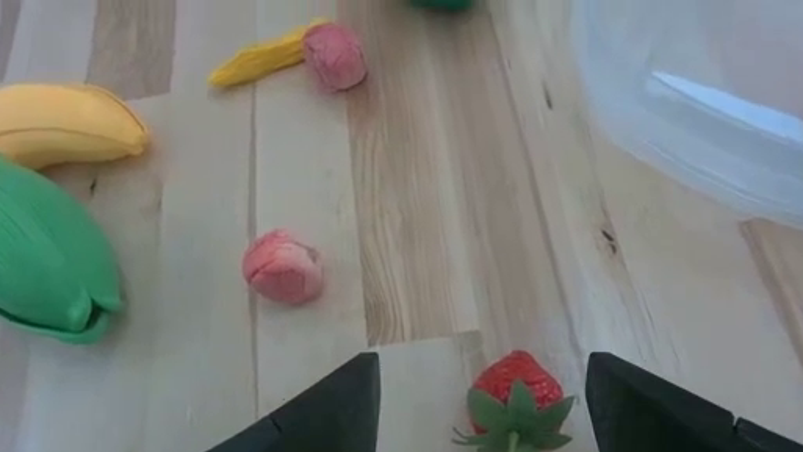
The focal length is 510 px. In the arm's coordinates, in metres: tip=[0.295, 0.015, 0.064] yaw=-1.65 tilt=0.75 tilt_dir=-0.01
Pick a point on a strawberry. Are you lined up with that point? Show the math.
Strawberry: at (520, 405)
Going straight down, the gripper lands at: (482, 410)
Gap right in the picture: about 0.012 m
Gap up in the picture: about 0.002 m
Picture right, in the arm's axes = (cos(yaw), sin(yaw)) = (cos(-1.65), sin(-1.65)) = (-0.079, -0.997)
Picture up, in the arm's axes = (-sin(yaw), cos(yaw)) = (0.997, -0.079)
Move = gap right * picture right + gap up * picture up = 0.012 * (-0.079, -0.997) + 0.002 * (0.997, -0.079) = (0.001, -0.012) m
New position = tip + move = (0.295, 0.015) + (0.001, -0.012) = (0.296, 0.003) m
Length of the move = sqrt(0.001^2 + (-0.012)^2) = 0.012 m
Lined up (within 0.02 m)? 0.012 < 0.02, so yes
